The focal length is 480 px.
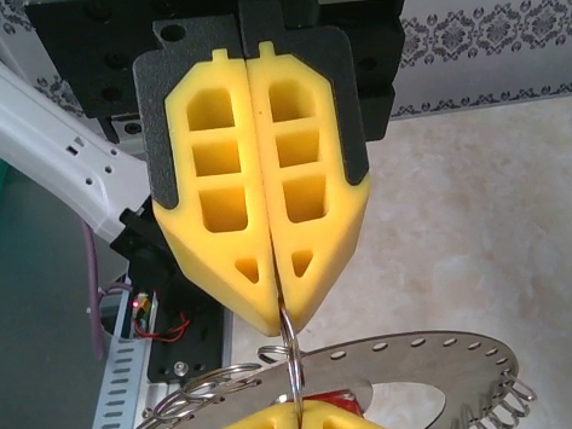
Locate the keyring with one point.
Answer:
[295,370]

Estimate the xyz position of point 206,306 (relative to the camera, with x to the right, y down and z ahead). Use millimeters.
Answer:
(-81, 94, 484)

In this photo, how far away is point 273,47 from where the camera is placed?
11.7cm

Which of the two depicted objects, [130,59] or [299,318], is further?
[130,59]

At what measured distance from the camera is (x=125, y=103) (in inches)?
5.91

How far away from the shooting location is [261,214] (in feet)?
0.357

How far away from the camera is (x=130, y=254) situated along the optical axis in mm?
409

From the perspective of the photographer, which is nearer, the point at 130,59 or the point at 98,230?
the point at 130,59

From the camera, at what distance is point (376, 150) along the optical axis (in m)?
0.624

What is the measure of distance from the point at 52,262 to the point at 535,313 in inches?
21.16

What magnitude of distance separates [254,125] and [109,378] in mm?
427

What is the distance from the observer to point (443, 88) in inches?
27.87

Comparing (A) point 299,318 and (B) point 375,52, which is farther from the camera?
(B) point 375,52

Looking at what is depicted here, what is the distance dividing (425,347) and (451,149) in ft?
1.725

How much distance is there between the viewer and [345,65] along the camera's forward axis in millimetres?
117

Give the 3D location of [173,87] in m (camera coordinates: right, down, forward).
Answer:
(-0.026, -0.030, 0.114)

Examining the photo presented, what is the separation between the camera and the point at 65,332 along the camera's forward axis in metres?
0.505

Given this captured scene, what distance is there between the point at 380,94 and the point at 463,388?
3.89 inches
